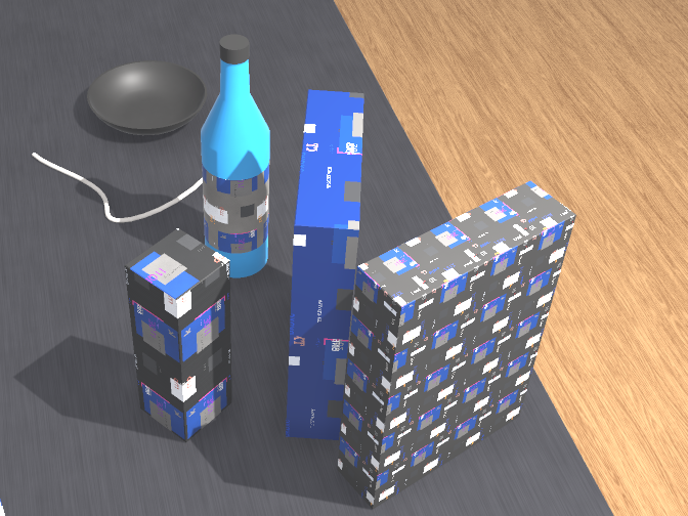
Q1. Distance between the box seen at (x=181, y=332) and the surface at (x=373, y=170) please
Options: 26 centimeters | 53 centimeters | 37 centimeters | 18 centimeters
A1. 53 centimeters

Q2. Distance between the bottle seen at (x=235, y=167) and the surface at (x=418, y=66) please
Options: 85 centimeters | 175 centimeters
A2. 175 centimeters

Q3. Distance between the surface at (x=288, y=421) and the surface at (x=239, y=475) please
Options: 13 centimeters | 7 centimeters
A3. 7 centimeters

